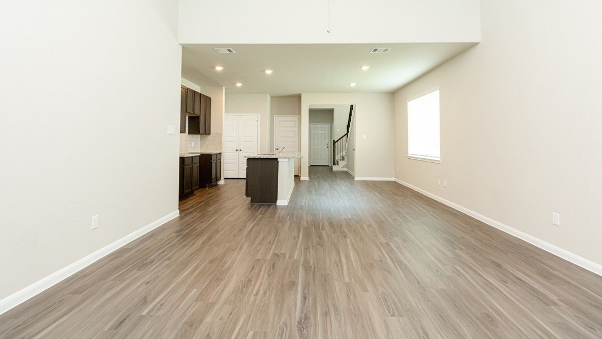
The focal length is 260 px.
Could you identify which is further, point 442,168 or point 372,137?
point 372,137

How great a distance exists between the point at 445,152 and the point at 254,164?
3.60 metres

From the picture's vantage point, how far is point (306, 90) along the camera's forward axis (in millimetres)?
7801

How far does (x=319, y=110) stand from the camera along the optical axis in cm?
1357

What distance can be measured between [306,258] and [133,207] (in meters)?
2.02

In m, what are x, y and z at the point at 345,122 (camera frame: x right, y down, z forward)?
(2.18, -2.33, 12.92)

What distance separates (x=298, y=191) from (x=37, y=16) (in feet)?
16.6

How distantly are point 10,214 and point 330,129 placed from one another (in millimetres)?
12675

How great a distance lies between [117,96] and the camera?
2633 millimetres

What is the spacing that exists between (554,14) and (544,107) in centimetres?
89

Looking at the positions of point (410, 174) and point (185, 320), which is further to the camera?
point (410, 174)

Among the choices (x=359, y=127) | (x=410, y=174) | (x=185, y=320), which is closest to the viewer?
(x=185, y=320)

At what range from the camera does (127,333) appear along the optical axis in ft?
4.68

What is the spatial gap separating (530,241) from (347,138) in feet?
26.7

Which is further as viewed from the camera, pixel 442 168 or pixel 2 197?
pixel 442 168

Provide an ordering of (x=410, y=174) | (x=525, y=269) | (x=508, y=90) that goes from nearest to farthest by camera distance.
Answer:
(x=525, y=269)
(x=508, y=90)
(x=410, y=174)

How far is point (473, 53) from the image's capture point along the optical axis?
4.02m

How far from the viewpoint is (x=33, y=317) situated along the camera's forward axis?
1.55m

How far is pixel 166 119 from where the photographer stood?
140 inches

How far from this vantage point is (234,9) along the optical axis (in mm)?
3936

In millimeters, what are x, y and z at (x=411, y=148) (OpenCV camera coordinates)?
(2897, -554, 6848)

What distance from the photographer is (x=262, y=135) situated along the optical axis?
8547 millimetres

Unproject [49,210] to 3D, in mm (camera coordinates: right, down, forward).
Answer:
(-1851, 301, 1923)
